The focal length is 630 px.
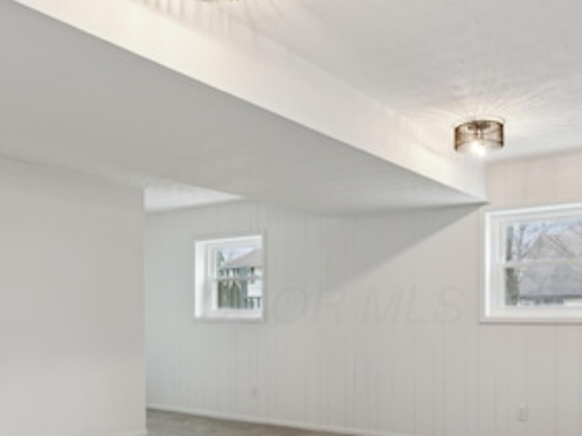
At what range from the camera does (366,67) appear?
3.37 meters

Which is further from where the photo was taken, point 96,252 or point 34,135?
point 96,252

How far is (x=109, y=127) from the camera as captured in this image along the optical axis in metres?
3.48

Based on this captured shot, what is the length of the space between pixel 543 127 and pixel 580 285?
4.65 feet

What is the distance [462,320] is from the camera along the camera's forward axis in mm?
5373

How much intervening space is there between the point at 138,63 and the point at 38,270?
330 centimetres

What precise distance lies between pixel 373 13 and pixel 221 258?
16.5 ft

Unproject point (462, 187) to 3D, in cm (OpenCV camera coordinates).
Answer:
(134, -22, 492)

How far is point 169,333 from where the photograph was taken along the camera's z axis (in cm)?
768

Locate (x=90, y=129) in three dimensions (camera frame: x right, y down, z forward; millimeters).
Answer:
(-1052, -447, 3535)

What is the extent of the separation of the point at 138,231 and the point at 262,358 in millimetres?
1886

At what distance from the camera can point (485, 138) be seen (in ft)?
12.9

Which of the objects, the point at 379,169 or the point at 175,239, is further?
the point at 175,239

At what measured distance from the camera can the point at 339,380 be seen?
6.14 meters

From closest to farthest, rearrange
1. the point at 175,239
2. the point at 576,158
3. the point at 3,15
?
the point at 3,15, the point at 576,158, the point at 175,239

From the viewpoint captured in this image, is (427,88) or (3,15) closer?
(3,15)

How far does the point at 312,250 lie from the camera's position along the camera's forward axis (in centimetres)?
654

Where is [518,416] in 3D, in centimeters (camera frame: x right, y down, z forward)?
(188, 163, 494)

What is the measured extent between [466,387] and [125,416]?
3.11m

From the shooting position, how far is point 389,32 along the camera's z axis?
117 inches

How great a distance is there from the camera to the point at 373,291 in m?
6.02

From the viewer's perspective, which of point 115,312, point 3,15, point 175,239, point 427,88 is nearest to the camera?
point 3,15

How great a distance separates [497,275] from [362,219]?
4.77 feet
